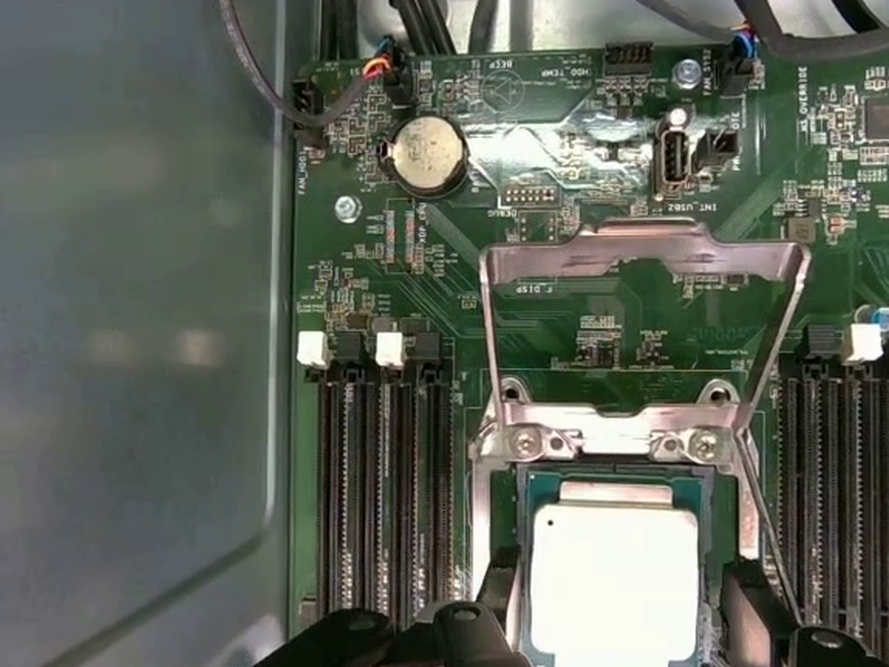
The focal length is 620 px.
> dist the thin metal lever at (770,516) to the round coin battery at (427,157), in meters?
approx. 0.131 meters
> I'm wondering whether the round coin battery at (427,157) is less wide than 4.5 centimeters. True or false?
true
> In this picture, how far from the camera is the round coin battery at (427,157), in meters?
approx. 0.166 meters
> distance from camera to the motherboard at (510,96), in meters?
approx. 0.170 meters
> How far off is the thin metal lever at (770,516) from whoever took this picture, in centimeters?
approx. 15.8 centimeters
